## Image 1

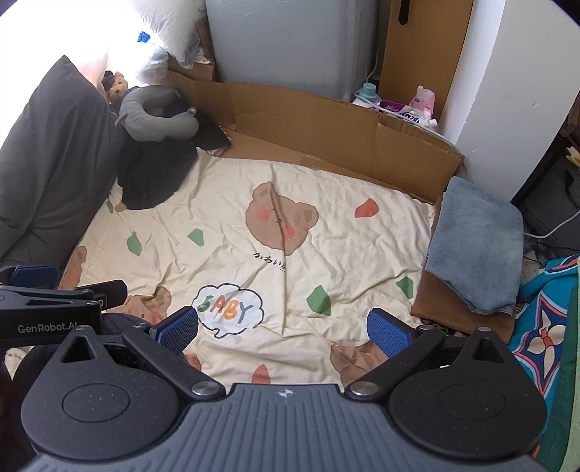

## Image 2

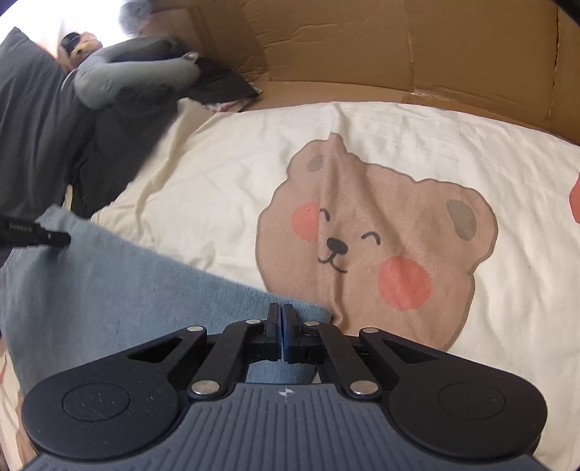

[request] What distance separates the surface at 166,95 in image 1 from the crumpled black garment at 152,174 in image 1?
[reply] Roughly 13.9 inches
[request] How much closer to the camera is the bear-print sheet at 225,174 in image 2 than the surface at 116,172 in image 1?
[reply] 19.3 inches
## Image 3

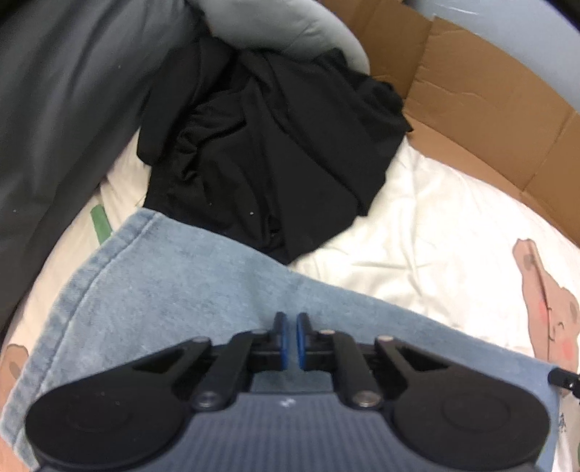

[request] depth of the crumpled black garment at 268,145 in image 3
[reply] Roughly 8.6 inches
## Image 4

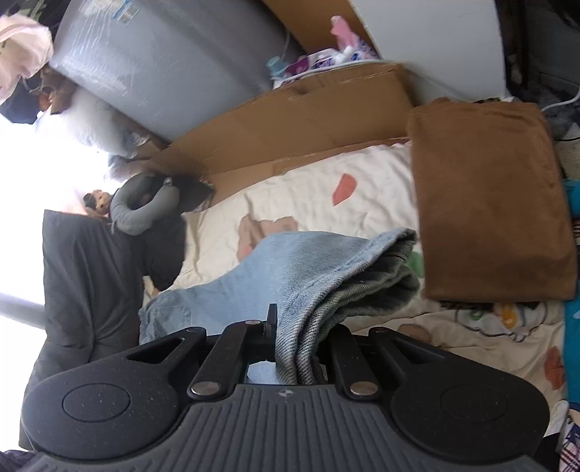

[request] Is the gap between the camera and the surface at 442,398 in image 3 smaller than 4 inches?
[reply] Yes
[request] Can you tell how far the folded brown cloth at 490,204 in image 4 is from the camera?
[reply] Roughly 12.3 inches
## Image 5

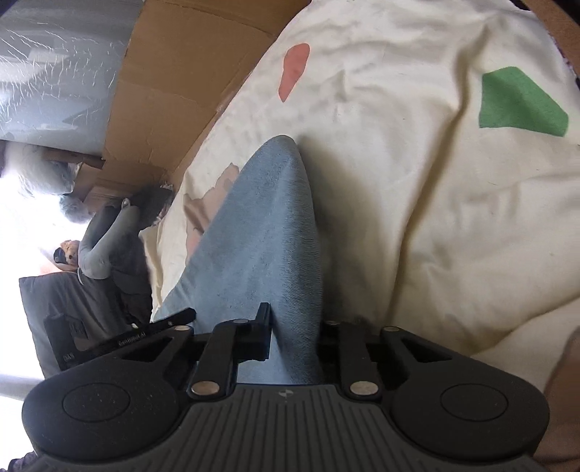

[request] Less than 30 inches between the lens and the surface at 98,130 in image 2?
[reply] Yes
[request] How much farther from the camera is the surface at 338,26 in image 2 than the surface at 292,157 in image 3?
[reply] 3.9 inches
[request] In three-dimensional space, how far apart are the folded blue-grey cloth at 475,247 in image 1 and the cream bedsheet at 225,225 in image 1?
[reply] Roughly 24.8 inches
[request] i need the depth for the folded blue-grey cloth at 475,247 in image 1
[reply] Roughly 19.4 inches
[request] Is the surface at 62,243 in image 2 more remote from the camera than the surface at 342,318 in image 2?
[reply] Yes
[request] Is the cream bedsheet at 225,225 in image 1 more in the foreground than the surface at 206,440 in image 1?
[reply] No
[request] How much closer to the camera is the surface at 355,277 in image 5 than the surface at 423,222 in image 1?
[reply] 20.8 inches
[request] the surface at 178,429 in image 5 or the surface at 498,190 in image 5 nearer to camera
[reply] The surface at 178,429 in image 5
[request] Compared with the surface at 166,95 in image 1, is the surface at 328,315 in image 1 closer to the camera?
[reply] Yes
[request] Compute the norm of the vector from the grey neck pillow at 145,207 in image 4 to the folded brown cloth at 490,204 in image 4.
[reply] Roughly 39.1 inches
